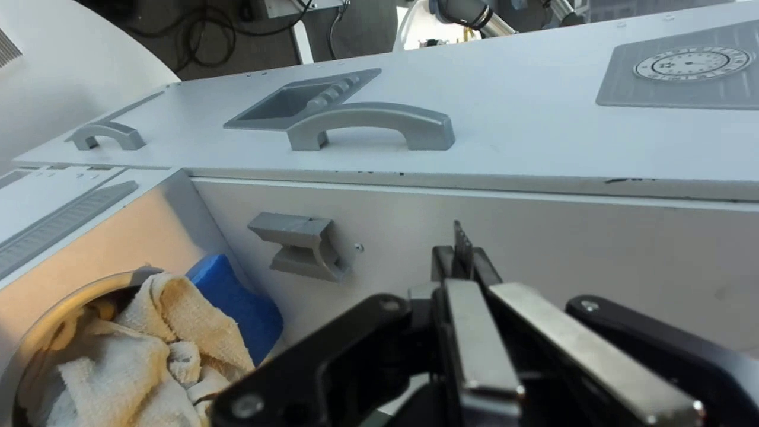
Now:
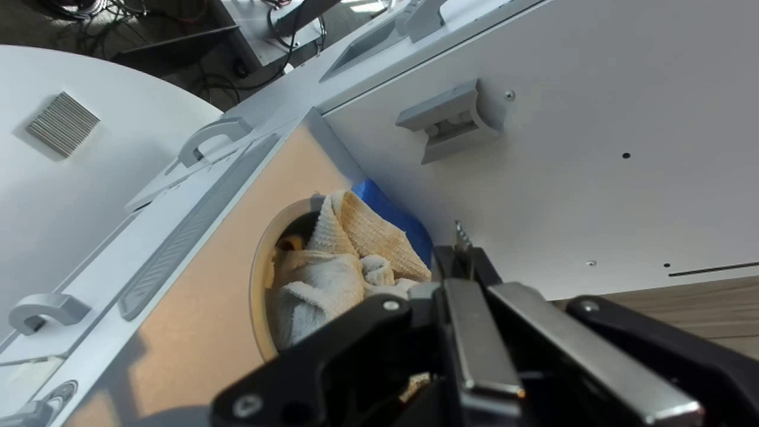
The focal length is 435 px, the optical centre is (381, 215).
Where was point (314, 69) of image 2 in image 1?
[243, 94]
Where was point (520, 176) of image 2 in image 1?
hidden
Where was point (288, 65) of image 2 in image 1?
[299, 23]
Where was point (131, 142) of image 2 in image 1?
[53, 85]
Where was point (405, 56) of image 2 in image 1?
[271, 168]
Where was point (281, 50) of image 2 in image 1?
[296, 7]
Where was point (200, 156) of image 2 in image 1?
[94, 145]
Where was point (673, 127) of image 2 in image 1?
hidden
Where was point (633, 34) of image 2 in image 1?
hidden
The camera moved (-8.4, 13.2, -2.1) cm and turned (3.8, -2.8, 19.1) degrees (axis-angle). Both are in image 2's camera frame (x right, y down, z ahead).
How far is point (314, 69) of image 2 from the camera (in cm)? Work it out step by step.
Match in image 1: (243, 94)
Lens distortion: small
With the camera's turn undone = (243, 94) rotated by (-3.8, 2.8, -19.1) degrees = (241, 172)
Shift in y = 172 − 69 = 103 px
Pixels from centre = 172 − 215 = -43 px
Depth = (focal length × move down − pixels from centre × move ahead) ÷ shift = (435 × 13.2 − (-43) × (-2.1)) ÷ 103 = (5742 − 90.3) ÷ 103 = 5651.7 ÷ 103 = 54.9 cm
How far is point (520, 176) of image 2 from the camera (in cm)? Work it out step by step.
Match in image 1: hidden, so can't triangulate
Estimated depth ≈ 36.8 cm
